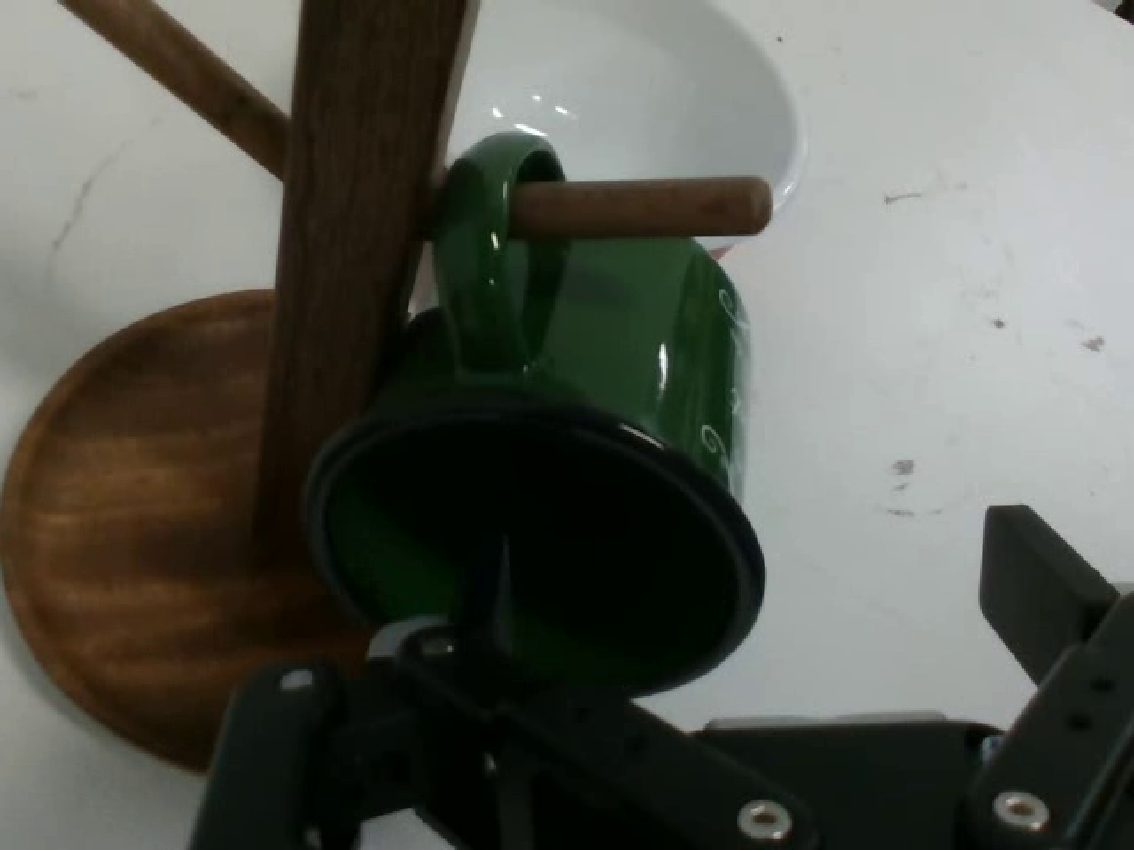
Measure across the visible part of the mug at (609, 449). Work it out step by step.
Real size ≈ 7.0 cm
Edge pixels: (400, 354), (743, 511)
Apparent size = √((743 - 400)² + (511 - 354)²) = 377 px
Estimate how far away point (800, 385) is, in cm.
39.7
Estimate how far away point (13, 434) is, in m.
0.290
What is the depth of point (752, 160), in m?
0.368
